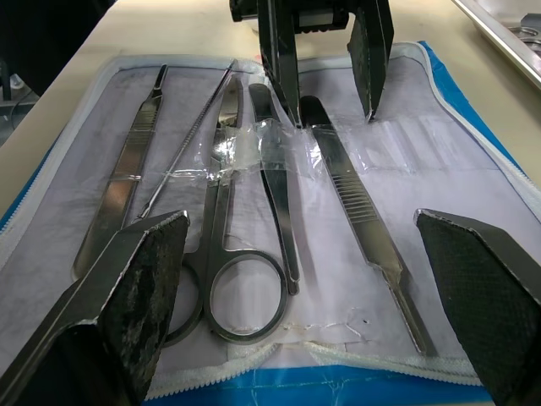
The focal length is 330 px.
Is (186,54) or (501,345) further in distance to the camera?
(186,54)

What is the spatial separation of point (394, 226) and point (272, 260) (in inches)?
1.72

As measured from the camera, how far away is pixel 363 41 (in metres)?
0.146

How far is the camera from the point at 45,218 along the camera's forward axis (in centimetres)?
10.9

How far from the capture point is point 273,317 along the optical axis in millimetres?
91

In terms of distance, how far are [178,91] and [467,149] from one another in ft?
0.442

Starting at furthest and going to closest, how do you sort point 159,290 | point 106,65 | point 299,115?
point 106,65 > point 299,115 > point 159,290

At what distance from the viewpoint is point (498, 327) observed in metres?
0.064

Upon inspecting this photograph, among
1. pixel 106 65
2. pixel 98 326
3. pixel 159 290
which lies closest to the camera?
pixel 98 326

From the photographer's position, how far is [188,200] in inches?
4.67

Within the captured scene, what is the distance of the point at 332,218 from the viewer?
0.113 m

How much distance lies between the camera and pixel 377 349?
0.085 meters

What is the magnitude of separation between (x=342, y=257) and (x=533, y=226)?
0.213ft

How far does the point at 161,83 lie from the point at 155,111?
0.024 m

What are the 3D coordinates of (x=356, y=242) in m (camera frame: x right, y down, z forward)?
(0.028, 0.014, 0.107)

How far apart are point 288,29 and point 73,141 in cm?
10.3

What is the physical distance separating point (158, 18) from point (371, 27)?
7.13 inches

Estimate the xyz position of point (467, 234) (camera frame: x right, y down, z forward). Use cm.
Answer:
(4.4, 0.8, 7.3)

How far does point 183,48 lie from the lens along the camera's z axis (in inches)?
8.22

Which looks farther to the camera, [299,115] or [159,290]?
[299,115]

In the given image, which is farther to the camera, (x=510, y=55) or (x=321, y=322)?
(x=510, y=55)

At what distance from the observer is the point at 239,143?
5.36 inches

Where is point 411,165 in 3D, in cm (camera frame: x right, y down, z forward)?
(5.5, -1.3, 12.8)
